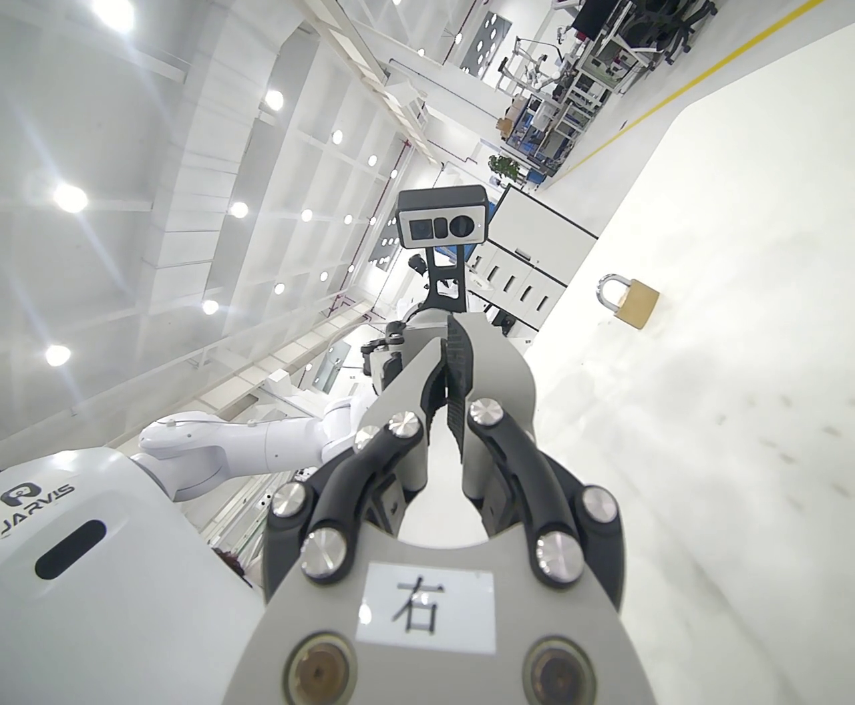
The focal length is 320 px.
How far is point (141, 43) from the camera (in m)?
2.65
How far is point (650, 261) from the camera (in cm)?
35.5
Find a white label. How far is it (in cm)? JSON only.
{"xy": [411, 605], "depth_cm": 5.2}
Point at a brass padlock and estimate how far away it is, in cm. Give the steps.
Location: (636, 304)
Endpoints: (598, 283), (651, 312)
Size in the image = √((651 − 598)² + (312 − 283)²) = 60 px
Actual size ≈ 6.3 cm
Distance from the camera = focal length × actual size ÷ size in the image = 320 × 6.3 ÷ 60 = 33.6 cm
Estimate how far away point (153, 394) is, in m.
4.74
